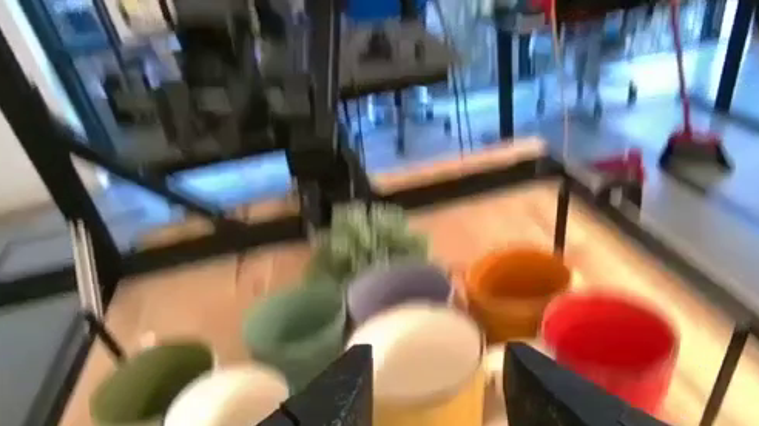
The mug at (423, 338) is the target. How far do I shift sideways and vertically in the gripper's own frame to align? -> right: 10 millimetres, down: 105 millimetres
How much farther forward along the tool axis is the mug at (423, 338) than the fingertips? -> 217 millimetres
